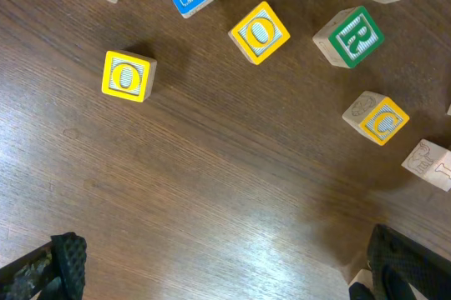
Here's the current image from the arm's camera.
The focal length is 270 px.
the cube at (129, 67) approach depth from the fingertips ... 12.4 cm
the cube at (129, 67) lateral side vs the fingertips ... Left
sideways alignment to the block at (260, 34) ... 2.9 cm right
